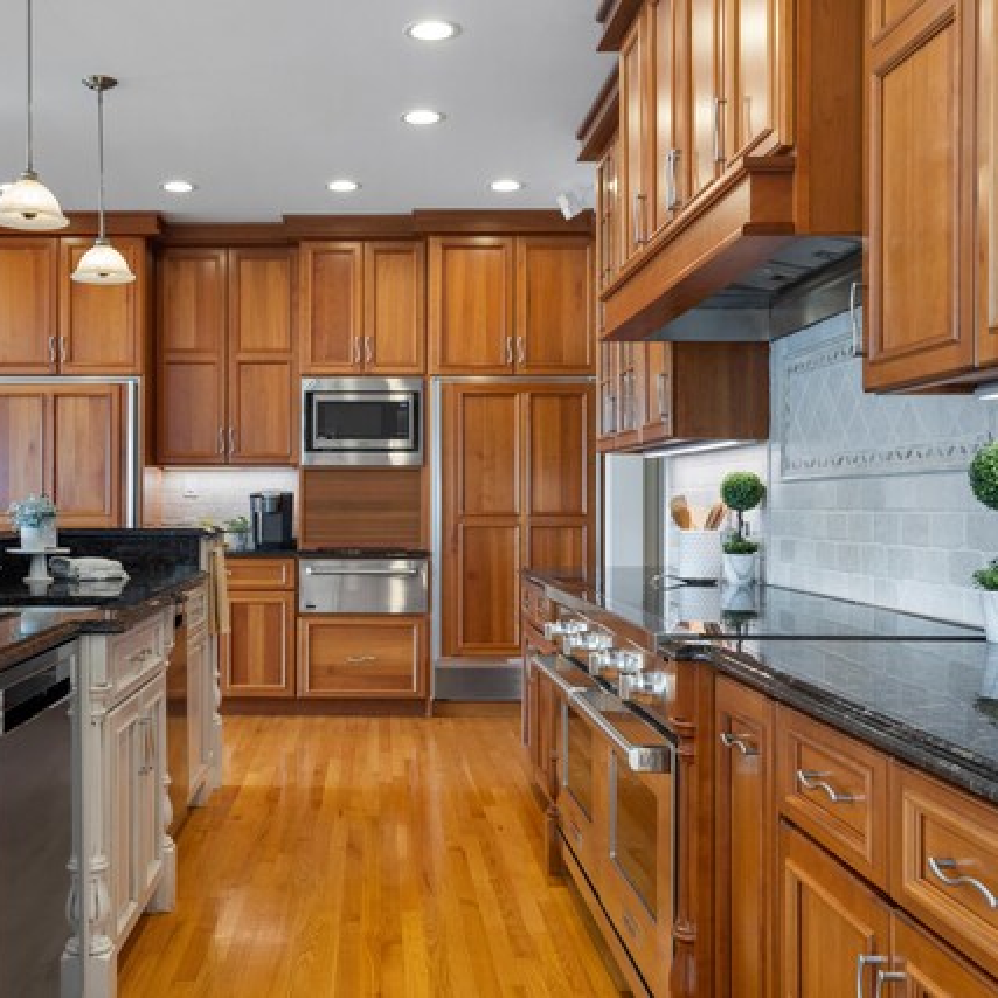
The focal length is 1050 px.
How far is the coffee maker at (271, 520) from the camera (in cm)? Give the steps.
Edges: (271, 489), (271, 549)
Actual span ≈ 34.0 cm
Apparent span = 549 − 489 = 60 px
Depth = focal length × actual span / apparent span = 1050 × 34.0 / 60 = 595.0 cm
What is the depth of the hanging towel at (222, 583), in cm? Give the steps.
Edges: (217, 542), (224, 635)
Actual span ≈ 37.2 cm
Apparent span = √((224 − 217)² + (635 − 542)²) = 93 px
Depth = focal length × actual span / apparent span = 1050 × 37.2 / 93 = 420.0 cm
